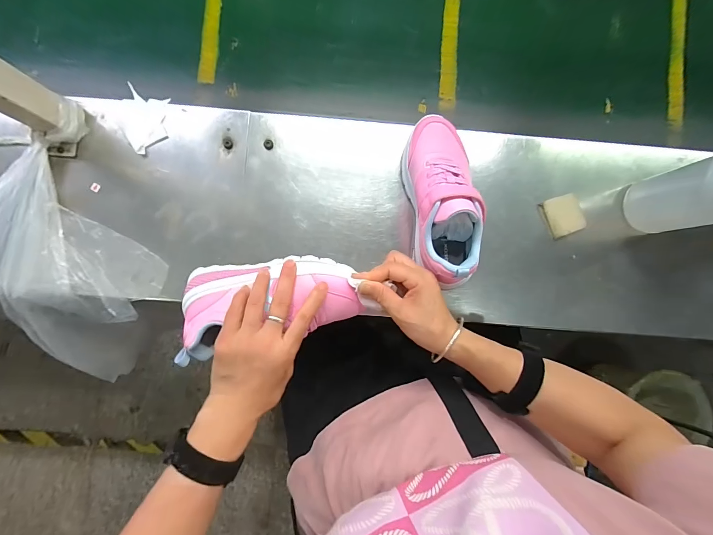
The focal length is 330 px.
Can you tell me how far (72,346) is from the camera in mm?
540

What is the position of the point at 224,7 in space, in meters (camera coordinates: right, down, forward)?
(-0.197, -0.388, 0.489)

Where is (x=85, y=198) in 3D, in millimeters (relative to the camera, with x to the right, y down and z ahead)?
(-375, -95, 453)

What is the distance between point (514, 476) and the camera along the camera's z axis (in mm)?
259

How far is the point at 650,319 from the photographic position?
1.546 feet

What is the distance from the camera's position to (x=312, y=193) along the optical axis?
1.480ft

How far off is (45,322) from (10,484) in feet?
4.089

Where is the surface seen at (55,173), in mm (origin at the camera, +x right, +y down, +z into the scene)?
(-415, -130, 451)

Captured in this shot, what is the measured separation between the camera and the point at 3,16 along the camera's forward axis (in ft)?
1.611

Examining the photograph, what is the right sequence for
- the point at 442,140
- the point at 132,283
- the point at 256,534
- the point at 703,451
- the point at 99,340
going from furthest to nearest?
the point at 256,534 → the point at 99,340 → the point at 132,283 → the point at 442,140 → the point at 703,451

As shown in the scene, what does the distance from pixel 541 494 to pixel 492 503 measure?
0.036m

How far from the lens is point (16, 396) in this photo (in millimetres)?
1196

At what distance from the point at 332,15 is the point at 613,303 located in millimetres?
594

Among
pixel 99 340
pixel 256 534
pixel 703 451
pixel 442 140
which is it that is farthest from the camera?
pixel 256 534

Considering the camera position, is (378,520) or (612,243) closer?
(378,520)

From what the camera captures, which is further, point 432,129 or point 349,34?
point 349,34

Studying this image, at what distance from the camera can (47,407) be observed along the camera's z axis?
119.7 cm

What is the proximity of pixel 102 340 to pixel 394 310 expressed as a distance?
0.572 meters

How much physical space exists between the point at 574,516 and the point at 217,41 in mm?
672

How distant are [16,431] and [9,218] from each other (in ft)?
4.049

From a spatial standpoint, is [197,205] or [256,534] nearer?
[197,205]

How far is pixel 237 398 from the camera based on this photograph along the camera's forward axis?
31.7cm

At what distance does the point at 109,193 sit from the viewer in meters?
0.456
